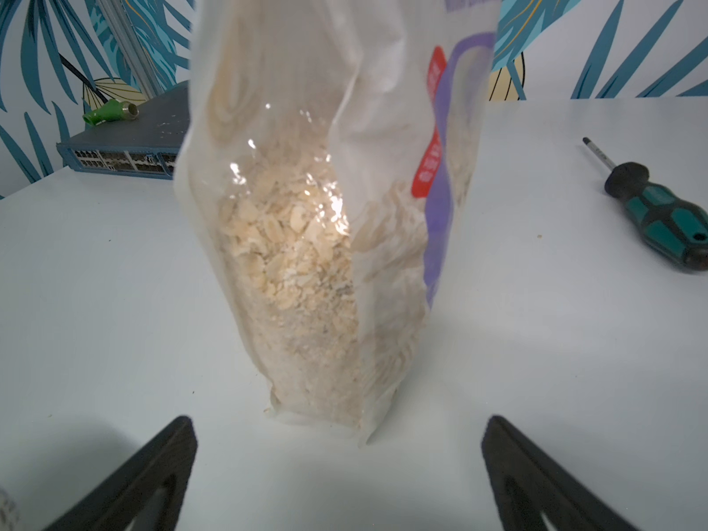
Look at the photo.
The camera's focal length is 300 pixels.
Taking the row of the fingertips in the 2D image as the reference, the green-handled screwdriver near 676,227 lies above it.
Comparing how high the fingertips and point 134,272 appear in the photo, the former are lower.
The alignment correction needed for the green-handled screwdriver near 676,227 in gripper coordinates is 20.9 centimeters right and 2.3 centimeters up.
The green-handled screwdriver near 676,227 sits 23.8 centimeters from the gripper's fingertips.
